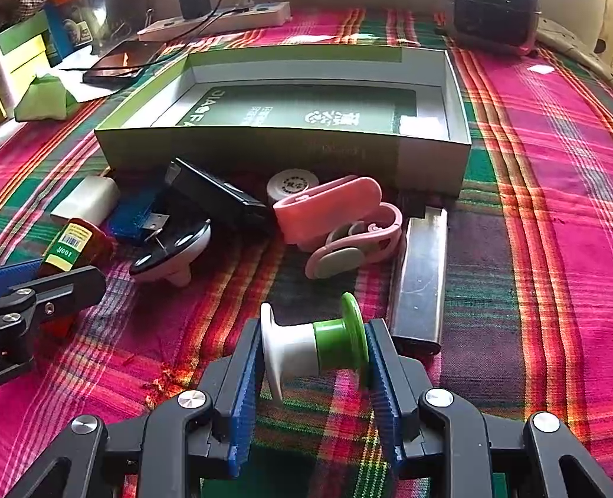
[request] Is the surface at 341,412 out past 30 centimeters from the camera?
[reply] Nope
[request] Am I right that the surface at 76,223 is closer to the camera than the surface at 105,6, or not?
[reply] Yep
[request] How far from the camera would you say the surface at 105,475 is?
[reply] 5.6 centimeters
